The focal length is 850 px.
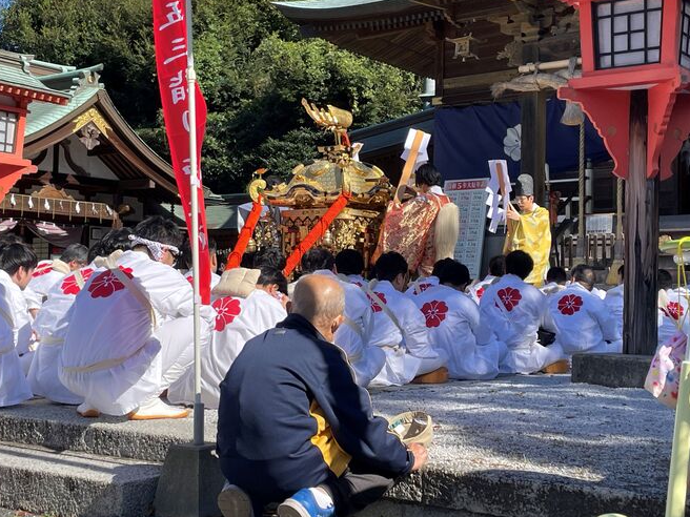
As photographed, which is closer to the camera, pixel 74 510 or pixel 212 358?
pixel 74 510

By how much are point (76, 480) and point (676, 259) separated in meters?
3.20

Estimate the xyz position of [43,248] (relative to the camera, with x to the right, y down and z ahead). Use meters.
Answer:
(-7.33, -0.24, 20.67)

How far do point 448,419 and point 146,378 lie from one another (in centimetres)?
187

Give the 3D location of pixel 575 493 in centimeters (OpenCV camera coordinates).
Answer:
(90, 92, 333)

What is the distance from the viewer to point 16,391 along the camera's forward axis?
608 cm

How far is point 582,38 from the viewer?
252 inches

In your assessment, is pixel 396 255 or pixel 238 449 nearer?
pixel 238 449

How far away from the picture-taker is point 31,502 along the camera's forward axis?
15.1 ft

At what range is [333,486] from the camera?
3.41 m

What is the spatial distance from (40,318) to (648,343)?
467cm

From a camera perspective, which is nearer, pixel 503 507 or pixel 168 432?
pixel 503 507

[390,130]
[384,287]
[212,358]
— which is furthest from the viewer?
[390,130]

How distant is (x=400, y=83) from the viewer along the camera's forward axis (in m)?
27.7

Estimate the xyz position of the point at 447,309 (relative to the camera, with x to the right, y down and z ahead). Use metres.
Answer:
(0.90, 0.45, 7.49)

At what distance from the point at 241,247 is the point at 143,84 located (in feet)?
55.7

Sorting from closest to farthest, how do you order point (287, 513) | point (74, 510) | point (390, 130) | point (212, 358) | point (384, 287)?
point (287, 513), point (74, 510), point (212, 358), point (384, 287), point (390, 130)

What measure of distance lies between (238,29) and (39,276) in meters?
23.3

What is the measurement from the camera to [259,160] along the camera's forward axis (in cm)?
2574

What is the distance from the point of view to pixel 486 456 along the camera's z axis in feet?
12.9

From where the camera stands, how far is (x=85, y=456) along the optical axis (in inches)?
198

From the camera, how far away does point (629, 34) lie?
6138mm

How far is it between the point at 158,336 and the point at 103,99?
45.2 ft
